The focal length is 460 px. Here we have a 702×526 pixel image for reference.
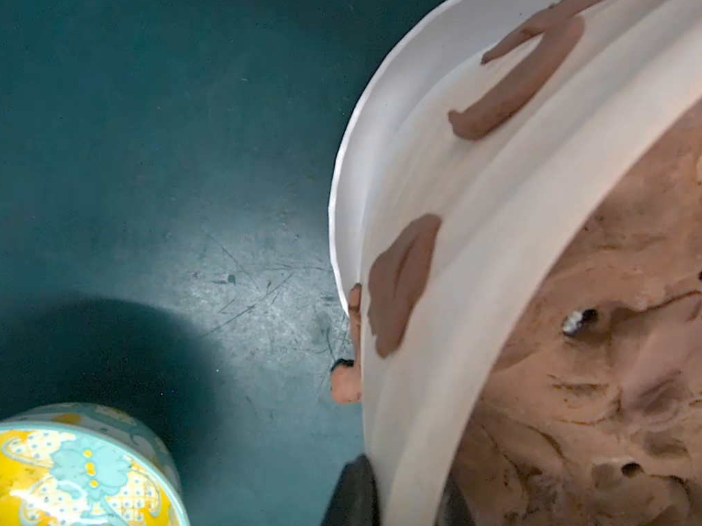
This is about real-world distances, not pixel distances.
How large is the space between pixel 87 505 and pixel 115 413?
0.08m

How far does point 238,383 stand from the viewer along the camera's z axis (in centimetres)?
26.7

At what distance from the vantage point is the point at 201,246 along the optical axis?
240 mm

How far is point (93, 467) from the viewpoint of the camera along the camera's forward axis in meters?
0.28

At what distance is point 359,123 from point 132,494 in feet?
0.75

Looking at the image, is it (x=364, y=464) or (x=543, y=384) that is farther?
(x=543, y=384)

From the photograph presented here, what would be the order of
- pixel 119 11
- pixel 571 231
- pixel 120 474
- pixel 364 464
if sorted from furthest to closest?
1. pixel 120 474
2. pixel 119 11
3. pixel 364 464
4. pixel 571 231

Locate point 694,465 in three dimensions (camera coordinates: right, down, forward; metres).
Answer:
(0.114, 0.063, 0.144)

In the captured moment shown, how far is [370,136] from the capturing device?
0.703 feet

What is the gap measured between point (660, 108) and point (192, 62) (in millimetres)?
201

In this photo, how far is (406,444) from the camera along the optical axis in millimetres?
73

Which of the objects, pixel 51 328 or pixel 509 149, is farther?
pixel 51 328

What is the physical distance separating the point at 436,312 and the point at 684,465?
0.12 meters

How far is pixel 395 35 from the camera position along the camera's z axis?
207 mm

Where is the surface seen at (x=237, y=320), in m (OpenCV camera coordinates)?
(-0.058, 0.027, 0.254)

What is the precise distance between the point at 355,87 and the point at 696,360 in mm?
170

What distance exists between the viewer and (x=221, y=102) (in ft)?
0.71

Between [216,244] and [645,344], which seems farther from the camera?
[216,244]

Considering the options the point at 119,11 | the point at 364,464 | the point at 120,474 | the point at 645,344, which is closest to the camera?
the point at 364,464

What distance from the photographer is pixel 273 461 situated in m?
0.28

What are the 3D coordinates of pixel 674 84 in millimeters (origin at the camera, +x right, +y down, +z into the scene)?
(45, -23, 58)

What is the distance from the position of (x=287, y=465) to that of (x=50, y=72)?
224 millimetres

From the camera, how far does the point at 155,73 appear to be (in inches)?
8.41
